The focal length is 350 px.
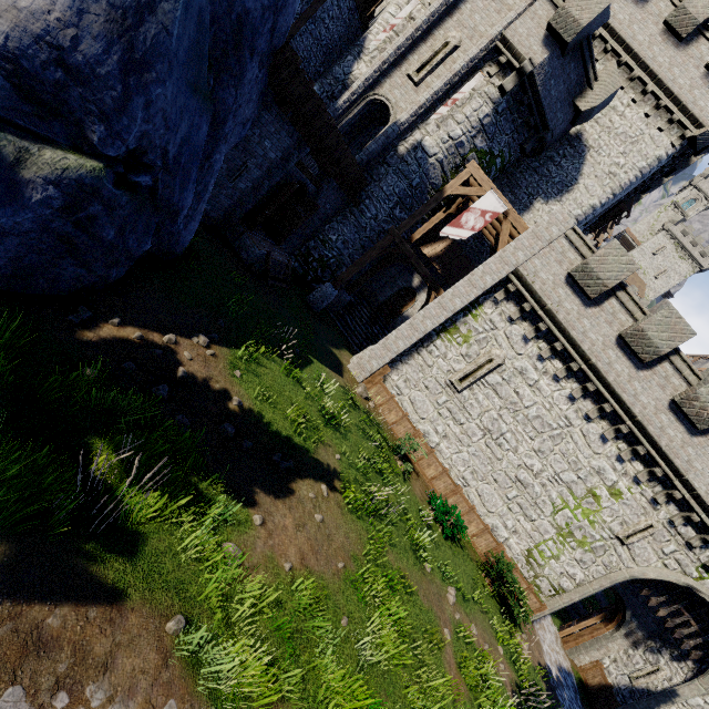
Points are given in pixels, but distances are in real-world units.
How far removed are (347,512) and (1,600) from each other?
714 cm

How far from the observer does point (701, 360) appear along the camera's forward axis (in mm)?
55719

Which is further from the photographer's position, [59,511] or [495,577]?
[495,577]

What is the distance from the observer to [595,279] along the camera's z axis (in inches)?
522

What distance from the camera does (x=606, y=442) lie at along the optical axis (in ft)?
47.0

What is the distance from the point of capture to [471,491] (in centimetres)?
1584

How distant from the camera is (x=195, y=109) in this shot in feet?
22.5

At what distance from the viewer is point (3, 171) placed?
4660 mm

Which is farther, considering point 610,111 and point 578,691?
point 610,111

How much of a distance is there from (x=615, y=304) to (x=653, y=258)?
74917 mm

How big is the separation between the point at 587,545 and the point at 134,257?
1880 centimetres

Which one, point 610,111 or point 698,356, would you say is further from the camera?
point 698,356

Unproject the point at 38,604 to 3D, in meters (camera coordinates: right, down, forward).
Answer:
(-2.93, 2.32, 3.29)

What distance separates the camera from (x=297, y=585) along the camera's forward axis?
646cm

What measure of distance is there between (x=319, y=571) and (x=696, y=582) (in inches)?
632

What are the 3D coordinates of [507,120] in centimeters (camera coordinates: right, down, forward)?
(744, -1136, 1719)

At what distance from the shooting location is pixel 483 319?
1527 cm

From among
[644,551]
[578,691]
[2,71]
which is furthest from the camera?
[578,691]

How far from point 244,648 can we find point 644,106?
27.0 m

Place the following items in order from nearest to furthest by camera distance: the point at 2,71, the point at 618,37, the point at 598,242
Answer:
the point at 2,71
the point at 618,37
the point at 598,242

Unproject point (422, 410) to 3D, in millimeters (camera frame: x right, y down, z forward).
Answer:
(3111, 2555, 16188)

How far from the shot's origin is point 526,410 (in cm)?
1504

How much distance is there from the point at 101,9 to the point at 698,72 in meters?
25.5
